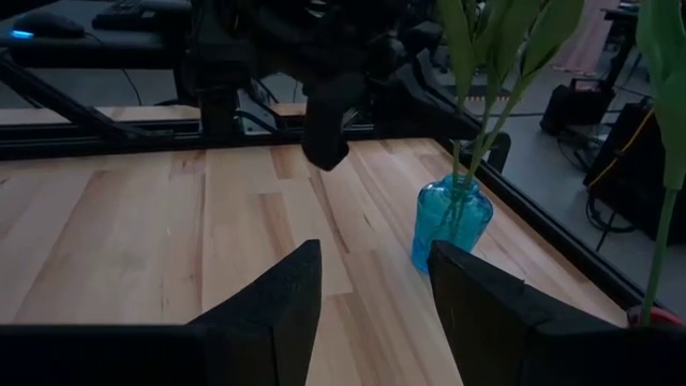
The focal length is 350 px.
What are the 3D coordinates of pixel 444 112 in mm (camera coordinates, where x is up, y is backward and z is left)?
(61, -258, -73)

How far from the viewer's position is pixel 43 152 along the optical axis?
45.4 cm

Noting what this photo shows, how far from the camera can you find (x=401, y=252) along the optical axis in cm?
37.4

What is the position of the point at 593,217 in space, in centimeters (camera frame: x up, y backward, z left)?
(-12.3, -191.3, -137.3)

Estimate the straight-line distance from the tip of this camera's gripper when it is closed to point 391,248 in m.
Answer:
0.276

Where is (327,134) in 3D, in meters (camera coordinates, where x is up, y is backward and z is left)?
(0.039, -0.225, 0.012)

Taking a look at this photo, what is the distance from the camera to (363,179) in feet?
1.606

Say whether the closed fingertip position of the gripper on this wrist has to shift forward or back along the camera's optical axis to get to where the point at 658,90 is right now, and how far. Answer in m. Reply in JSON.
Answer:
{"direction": "forward", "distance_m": 0.053}

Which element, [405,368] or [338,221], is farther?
[338,221]

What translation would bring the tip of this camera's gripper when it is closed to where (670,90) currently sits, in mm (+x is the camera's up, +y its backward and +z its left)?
(66, -49, -138)

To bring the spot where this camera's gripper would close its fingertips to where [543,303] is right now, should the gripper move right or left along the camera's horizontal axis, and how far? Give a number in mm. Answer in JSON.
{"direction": "right", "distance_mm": 27}

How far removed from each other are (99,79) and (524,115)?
3.284 metres

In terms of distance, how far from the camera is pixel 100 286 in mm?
303

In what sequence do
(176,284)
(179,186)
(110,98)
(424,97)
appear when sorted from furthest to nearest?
(110,98), (179,186), (176,284), (424,97)

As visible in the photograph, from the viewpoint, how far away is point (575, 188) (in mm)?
2166

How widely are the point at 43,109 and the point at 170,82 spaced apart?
0.296 meters

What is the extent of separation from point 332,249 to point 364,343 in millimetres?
112

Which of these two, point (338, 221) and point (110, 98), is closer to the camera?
point (338, 221)

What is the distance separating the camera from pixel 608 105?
2.748m

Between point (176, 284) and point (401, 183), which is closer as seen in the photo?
point (176, 284)

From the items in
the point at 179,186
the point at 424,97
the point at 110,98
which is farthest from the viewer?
the point at 110,98

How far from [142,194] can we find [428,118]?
34.8 centimetres

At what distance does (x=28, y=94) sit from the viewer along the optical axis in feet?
1.357

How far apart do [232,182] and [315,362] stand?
267 millimetres

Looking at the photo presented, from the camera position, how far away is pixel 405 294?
0.328 m

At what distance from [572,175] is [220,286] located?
256.9 centimetres

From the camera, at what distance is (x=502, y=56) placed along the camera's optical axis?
0.209m
